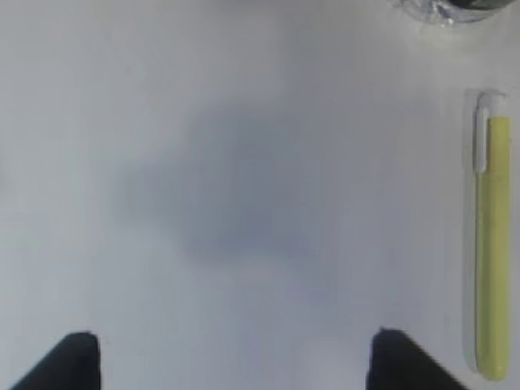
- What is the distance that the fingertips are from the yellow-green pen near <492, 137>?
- My estimate: 22.9 centimetres.
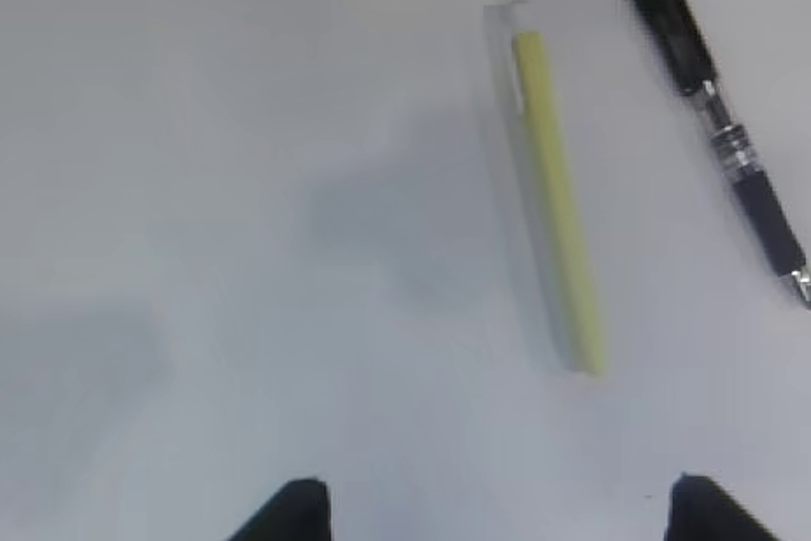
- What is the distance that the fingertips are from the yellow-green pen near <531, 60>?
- My estimate: 20.7 centimetres.
